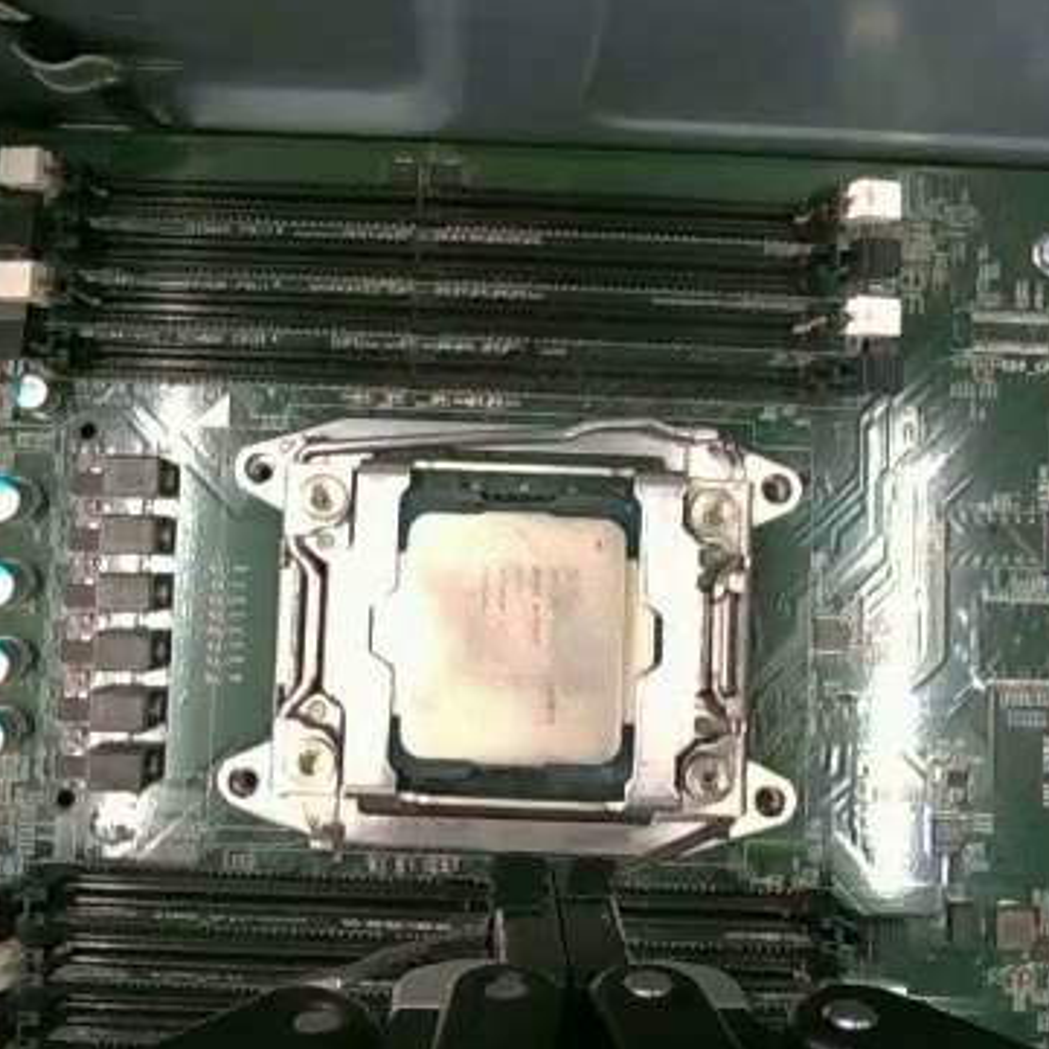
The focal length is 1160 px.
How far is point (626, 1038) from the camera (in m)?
0.104
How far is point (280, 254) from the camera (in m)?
0.212
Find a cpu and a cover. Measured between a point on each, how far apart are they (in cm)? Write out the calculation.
Cpu: at (515, 655), depth ~ 20.0 cm
Cover: at (515, 463), depth ~ 20.6 cm
Difference across the image ~ 3.3 cm
Depth difference = 20.6 - 20.0 = 0.6 cm
Distance = sqrt(difference across the image**2 + depth difference**2) = sqrt(3.3**2 + 0.6**2) = 3.4 cm
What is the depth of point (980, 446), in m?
0.212
